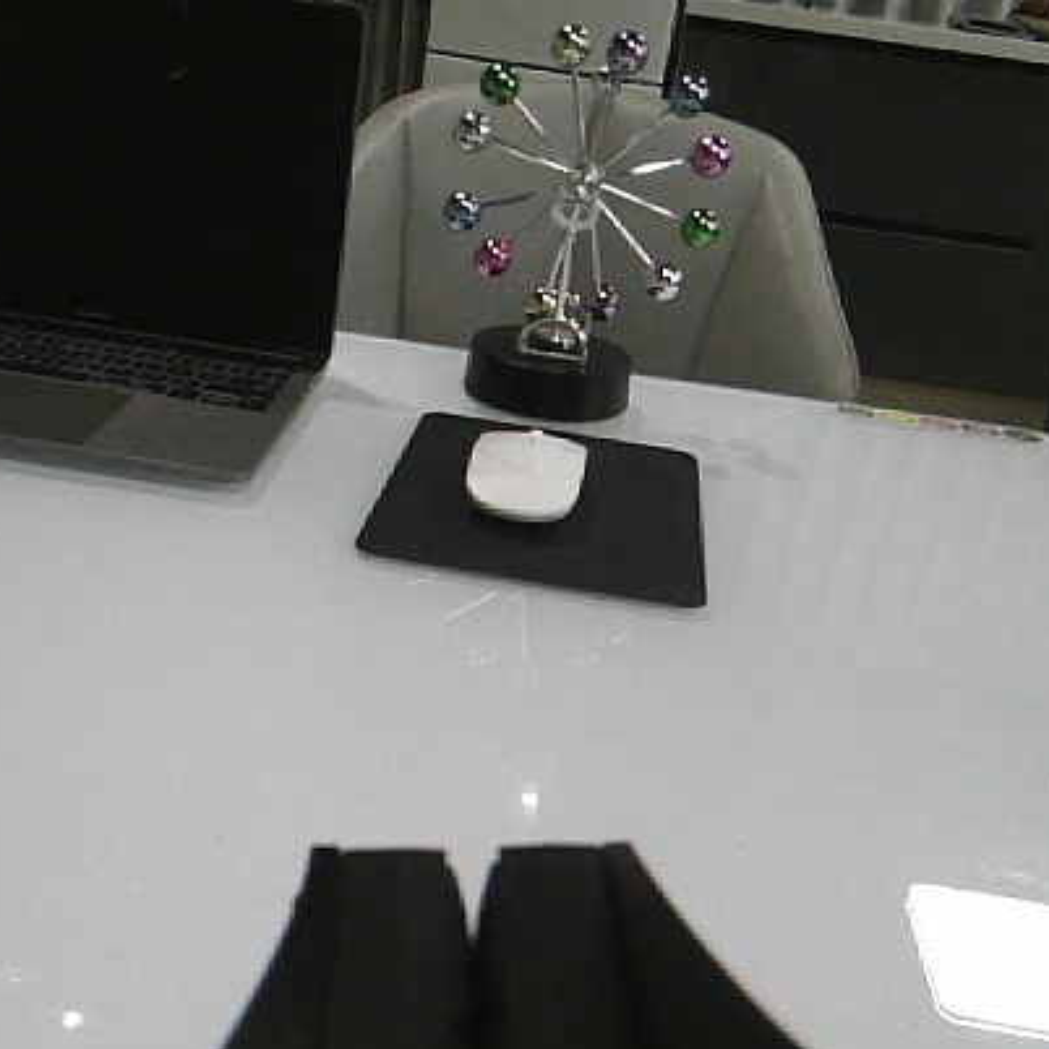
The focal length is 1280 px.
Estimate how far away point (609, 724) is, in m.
0.49
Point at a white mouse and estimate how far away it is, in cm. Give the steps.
Location: (525, 476)
Edge pixels: (468, 476), (583, 476)
Size in the image = 583 − 468 = 115 px
Physical size ≈ 5.8 cm
Depth = focal length × physical size / size in the image = 1280 × 5.8 / 115 = 64.6 cm
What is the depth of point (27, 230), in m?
0.81
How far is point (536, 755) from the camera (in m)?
0.46
